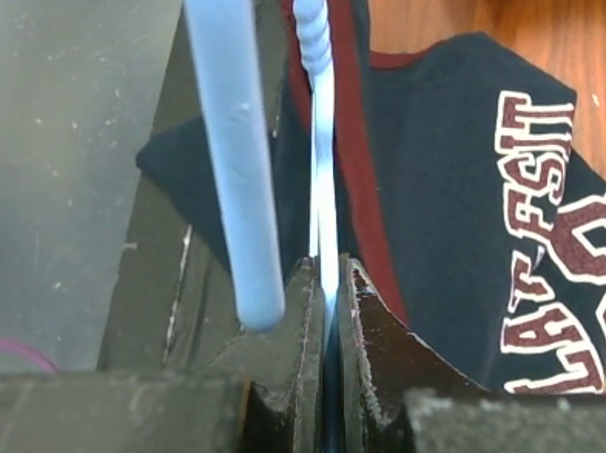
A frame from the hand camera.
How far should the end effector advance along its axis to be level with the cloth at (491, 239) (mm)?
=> 108
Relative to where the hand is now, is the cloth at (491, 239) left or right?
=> right
